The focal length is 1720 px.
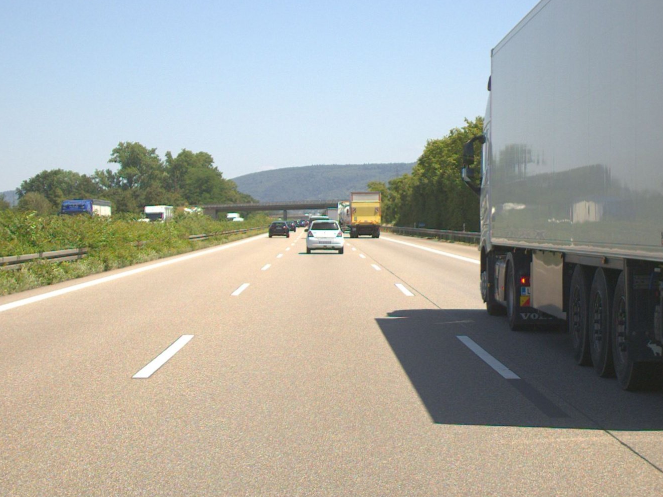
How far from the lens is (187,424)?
12709mm

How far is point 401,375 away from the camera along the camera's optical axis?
16.7 m

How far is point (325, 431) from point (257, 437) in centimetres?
61

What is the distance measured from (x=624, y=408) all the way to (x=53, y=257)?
28.2 m

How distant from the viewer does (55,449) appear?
11278 millimetres

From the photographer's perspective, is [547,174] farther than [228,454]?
Yes

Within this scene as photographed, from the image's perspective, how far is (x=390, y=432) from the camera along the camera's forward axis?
40.1 feet

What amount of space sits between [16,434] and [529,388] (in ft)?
17.1

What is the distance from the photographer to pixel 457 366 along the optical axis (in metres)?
17.6

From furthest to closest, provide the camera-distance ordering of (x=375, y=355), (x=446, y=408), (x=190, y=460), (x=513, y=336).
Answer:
(x=513, y=336) → (x=375, y=355) → (x=446, y=408) → (x=190, y=460)

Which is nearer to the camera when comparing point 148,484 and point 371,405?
point 148,484

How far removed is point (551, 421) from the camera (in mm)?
12897

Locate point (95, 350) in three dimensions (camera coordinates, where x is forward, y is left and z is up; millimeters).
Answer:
(19603, 2689, -1161)

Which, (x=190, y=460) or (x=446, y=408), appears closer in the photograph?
(x=190, y=460)

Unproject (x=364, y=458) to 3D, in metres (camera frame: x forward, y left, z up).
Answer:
(10.87, -0.21, -1.32)

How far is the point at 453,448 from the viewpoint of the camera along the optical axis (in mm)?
11404

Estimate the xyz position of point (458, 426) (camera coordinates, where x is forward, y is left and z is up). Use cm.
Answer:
(1256, -93, -130)

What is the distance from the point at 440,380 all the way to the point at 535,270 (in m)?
6.10

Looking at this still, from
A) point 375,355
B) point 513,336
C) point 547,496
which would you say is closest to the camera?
point 547,496

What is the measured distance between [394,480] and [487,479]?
57 centimetres

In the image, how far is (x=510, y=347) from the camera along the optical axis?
66.4 feet

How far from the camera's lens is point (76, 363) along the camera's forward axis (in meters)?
17.8

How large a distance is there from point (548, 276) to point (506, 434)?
9.36m
